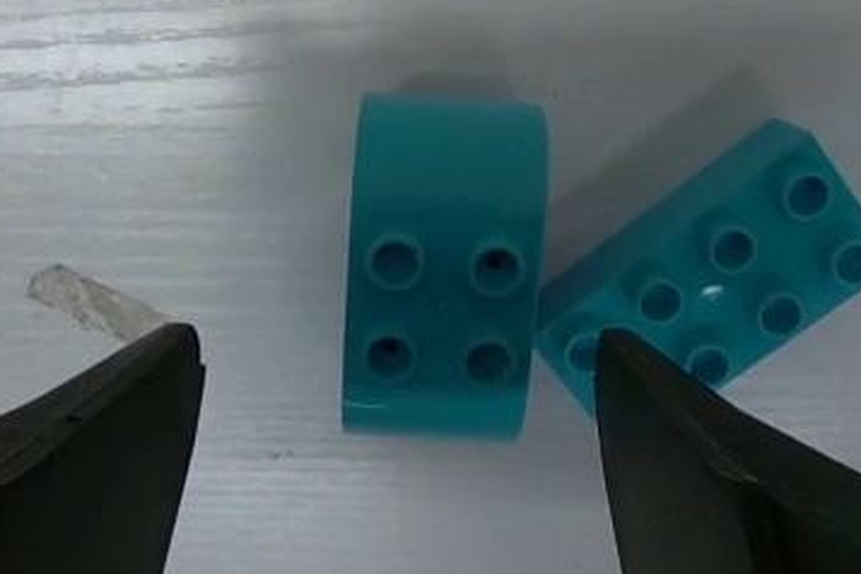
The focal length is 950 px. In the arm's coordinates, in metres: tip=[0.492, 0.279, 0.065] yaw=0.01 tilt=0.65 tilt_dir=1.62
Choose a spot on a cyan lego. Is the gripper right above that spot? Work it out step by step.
Cyan lego: pixel (760, 244)
Where the gripper would land: (396, 338)
Offset right in the image: about 0.065 m
Offset up in the image: about 0.011 m
Image right, in the arm's axes = (cos(yaw), sin(yaw)) = (cos(0.01), sin(0.01)) = (1.000, 0.010)
Image up, in the arm's axes = (-sin(yaw), cos(yaw)) = (-0.010, 1.000)
Move = offset right * image right + offset up * image up = 0.065 * (1.000, 0.010) + 0.011 * (-0.010, 1.000) = (0.065, 0.012) m
Target = tip + move = (0.492, 0.279) + (0.065, 0.012) = (0.557, 0.291) m
Distance to move = sqrt(0.065^2 + 0.012^2) = 0.066 m
Lined up (within 0.02 m)? 0.066 >= 0.02, so no
